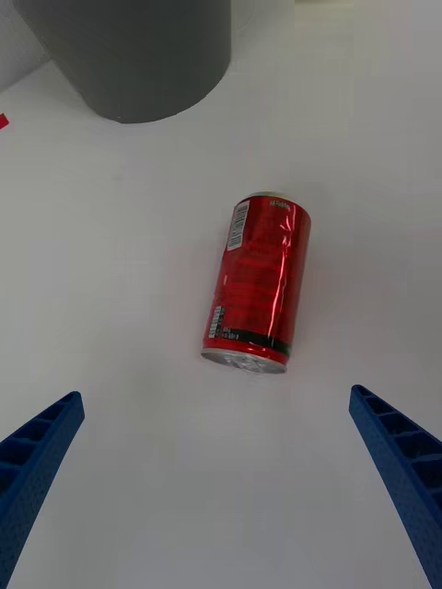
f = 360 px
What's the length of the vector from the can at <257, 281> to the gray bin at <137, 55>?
~0.200m
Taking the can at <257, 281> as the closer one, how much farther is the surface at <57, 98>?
~0.154m
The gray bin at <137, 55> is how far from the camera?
~0.268m
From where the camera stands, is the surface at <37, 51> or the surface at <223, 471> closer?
the surface at <223, 471>
